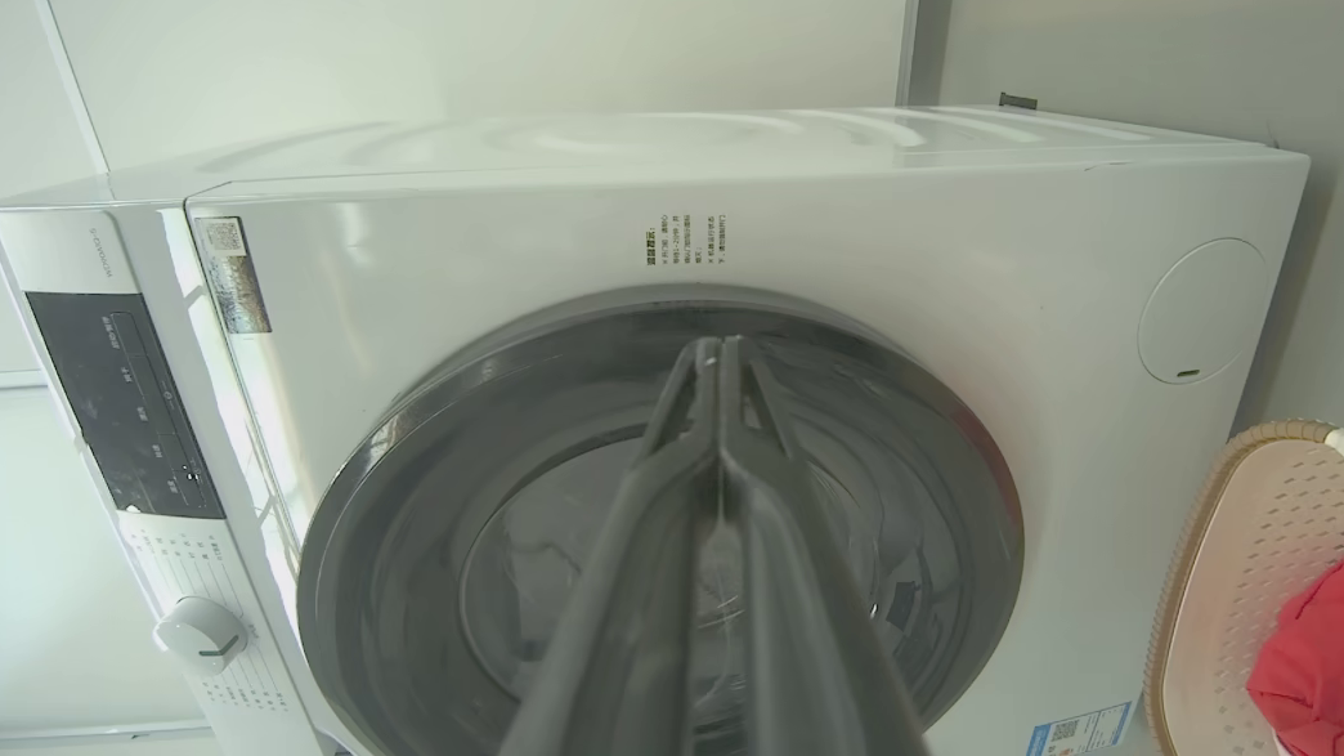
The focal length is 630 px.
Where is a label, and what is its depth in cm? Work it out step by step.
Location: (688, 236)
Opposite edges: (644, 239), (726, 239)
Size in the image = 726 - 644 = 82 px
True size ≈ 5.0 cm
Distance = focal length * true size / size in the image = 630 * 5.0 / 82 = 38.4 cm
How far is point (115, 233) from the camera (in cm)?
38.0
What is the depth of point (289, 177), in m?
0.390
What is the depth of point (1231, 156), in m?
0.420
